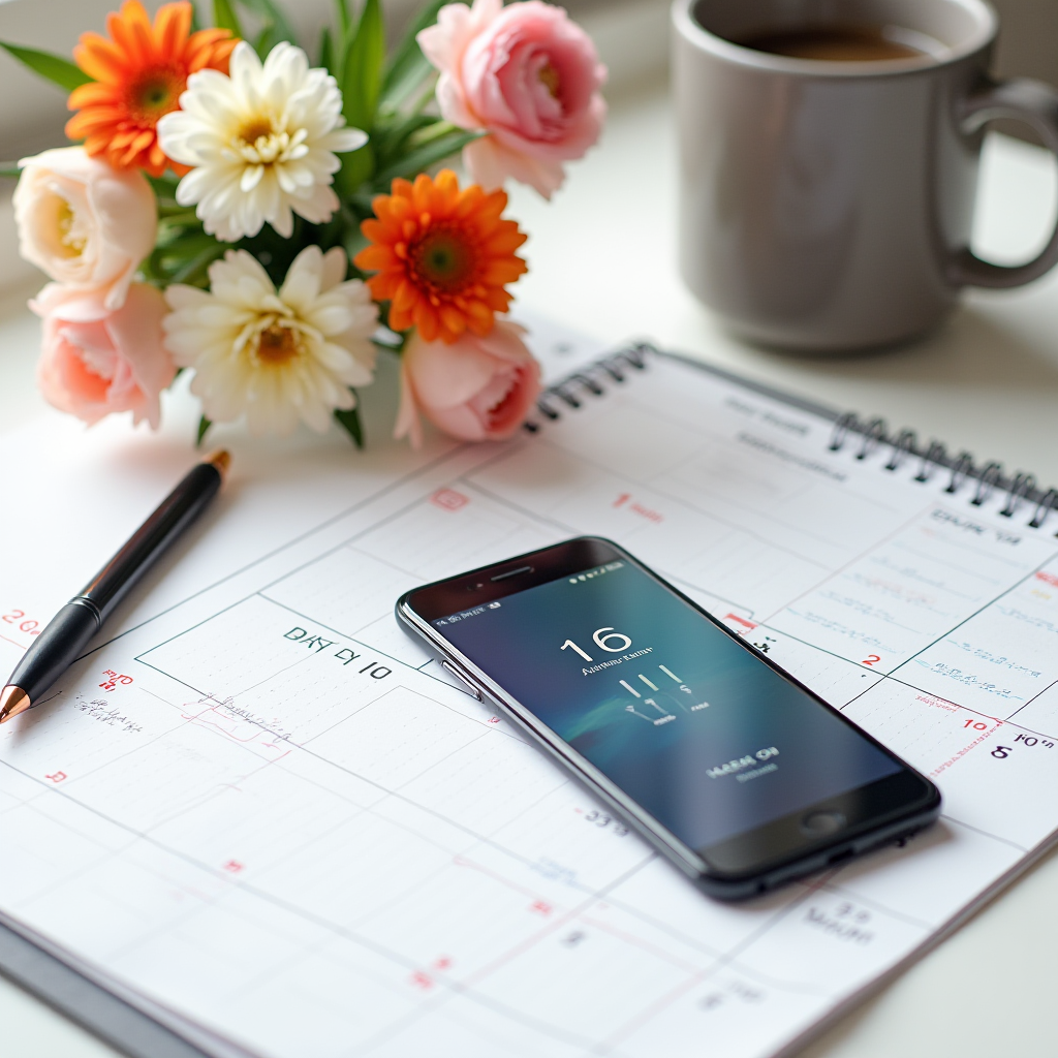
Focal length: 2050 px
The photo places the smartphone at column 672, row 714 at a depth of 50.8 cm.
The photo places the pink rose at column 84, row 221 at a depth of 58.0 cm.
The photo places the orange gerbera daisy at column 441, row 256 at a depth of 58.8 cm.
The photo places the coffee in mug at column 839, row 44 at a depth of 67.8 cm.
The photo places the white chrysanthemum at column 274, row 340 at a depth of 59.5 cm.
